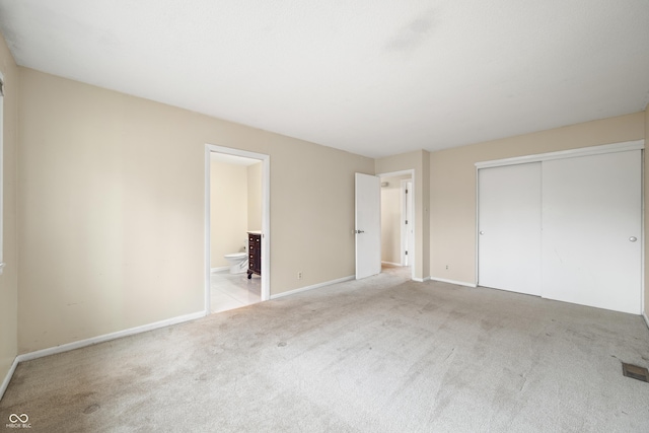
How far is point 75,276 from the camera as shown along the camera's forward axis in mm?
2410

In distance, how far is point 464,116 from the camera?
3260 mm

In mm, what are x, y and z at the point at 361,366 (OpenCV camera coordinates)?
(296, 1198, 2123)

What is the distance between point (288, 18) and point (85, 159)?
2260mm

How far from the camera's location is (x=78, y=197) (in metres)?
2.43

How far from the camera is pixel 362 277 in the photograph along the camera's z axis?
5.16m

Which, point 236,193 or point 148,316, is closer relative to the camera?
point 148,316

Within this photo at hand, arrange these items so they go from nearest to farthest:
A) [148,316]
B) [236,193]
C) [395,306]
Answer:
[148,316] → [395,306] → [236,193]

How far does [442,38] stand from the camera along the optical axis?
6.04 ft

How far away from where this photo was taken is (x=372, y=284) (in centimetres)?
471

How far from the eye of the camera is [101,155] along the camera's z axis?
8.36 ft

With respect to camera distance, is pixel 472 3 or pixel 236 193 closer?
pixel 472 3

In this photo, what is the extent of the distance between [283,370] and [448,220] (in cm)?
394

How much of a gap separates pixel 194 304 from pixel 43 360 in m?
1.23

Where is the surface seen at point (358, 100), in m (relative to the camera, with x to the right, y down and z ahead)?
(0.37, -1.24, 2.86)

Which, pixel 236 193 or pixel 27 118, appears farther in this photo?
pixel 236 193

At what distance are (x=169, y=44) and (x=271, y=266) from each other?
2783 mm

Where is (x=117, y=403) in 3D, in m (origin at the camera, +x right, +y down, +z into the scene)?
(-1.33, 1.20, 1.71)

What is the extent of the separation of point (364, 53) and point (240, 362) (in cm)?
264

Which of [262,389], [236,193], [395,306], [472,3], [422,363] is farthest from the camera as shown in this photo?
[236,193]

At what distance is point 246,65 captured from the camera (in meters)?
2.19

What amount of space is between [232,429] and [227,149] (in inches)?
114

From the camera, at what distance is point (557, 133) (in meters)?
3.73
